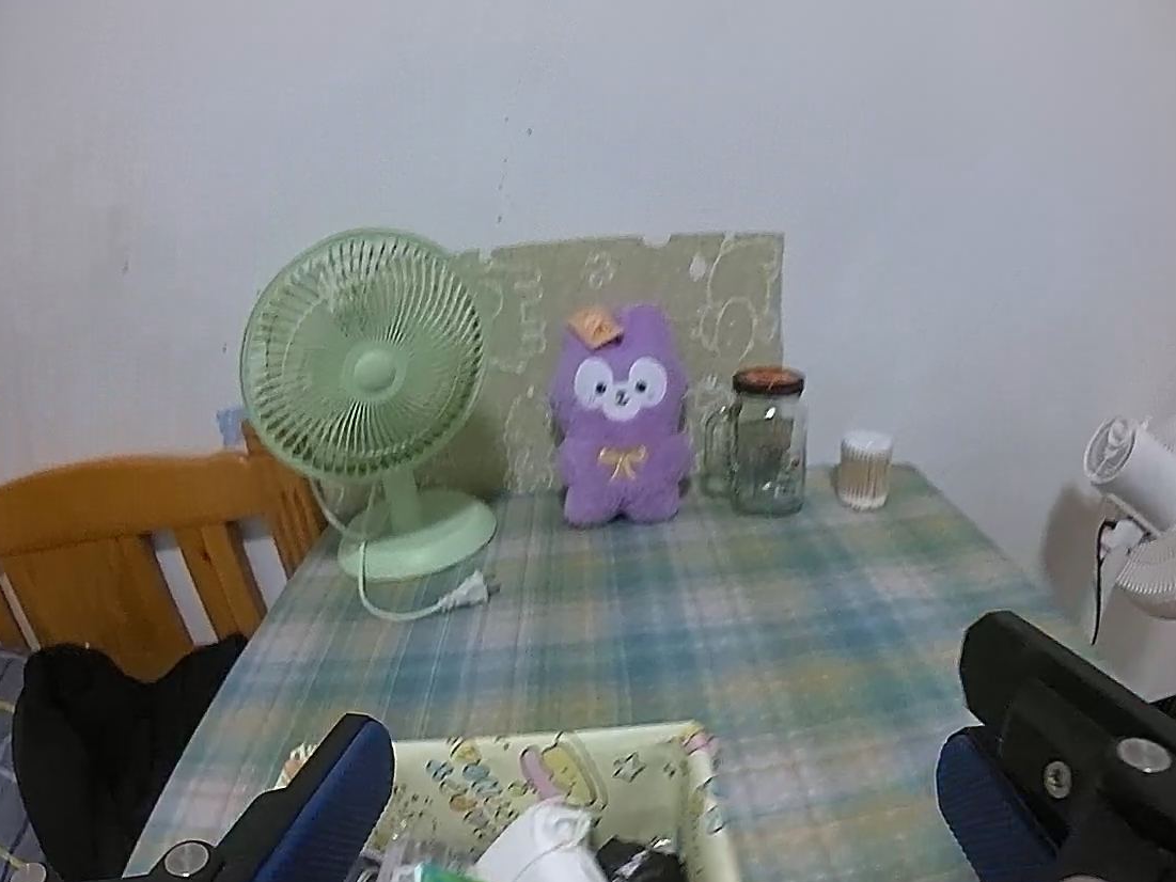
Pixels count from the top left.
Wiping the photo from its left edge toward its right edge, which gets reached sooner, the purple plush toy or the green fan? The green fan
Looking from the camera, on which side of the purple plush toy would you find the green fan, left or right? Left
